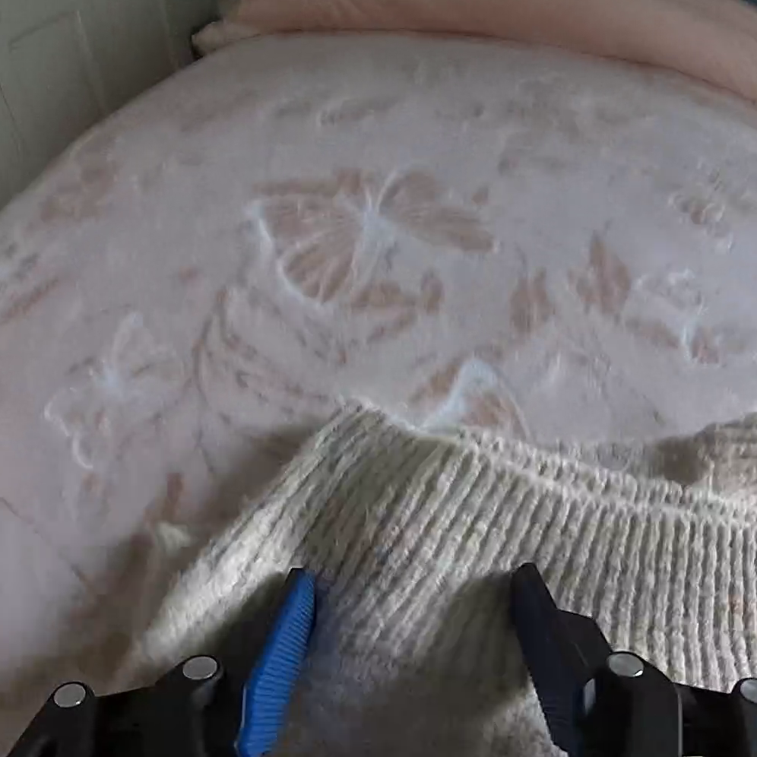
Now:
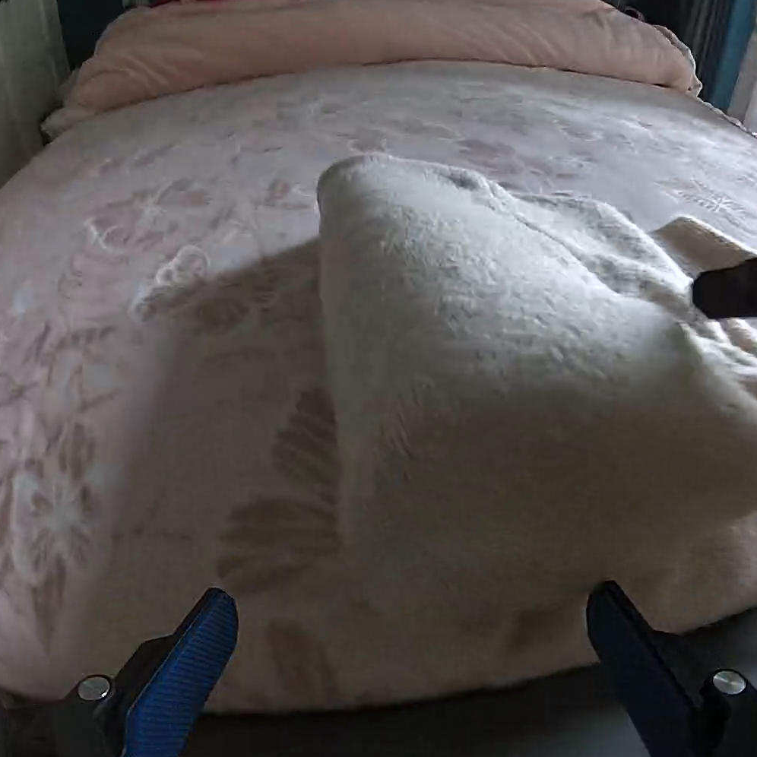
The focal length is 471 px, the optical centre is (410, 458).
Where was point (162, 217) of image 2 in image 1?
[402, 251]
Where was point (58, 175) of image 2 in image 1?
[206, 107]
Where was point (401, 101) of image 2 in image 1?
[688, 134]
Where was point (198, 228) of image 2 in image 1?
[487, 313]
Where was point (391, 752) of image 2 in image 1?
out of view
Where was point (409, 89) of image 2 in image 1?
[684, 115]
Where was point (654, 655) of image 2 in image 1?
on the gripper
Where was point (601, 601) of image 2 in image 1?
on the gripper
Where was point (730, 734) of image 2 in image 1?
on the gripper
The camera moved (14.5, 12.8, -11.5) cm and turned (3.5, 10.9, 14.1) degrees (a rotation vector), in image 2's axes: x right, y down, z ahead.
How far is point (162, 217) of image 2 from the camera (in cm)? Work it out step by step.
In image 1: (402, 251)
Lens distortion: too large to triangulate
Estimated depth ≈ 31.8 cm
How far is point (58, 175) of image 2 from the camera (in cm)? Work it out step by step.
In image 1: (206, 107)
Lens distortion: too large to triangulate
Estimated depth ≈ 42.1 cm
